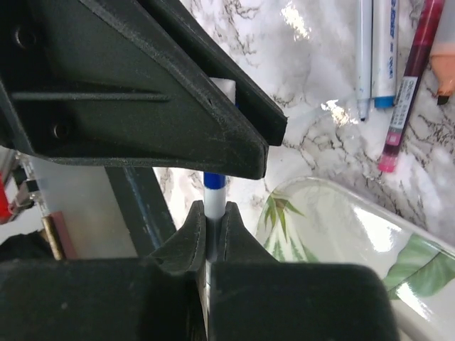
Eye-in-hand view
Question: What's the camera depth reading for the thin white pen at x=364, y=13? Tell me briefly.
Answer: It's about 17.2 cm away.

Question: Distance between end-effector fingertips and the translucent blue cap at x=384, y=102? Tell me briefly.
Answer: 12.1 cm.

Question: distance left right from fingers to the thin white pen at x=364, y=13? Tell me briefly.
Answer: Should be 9.1 cm right.

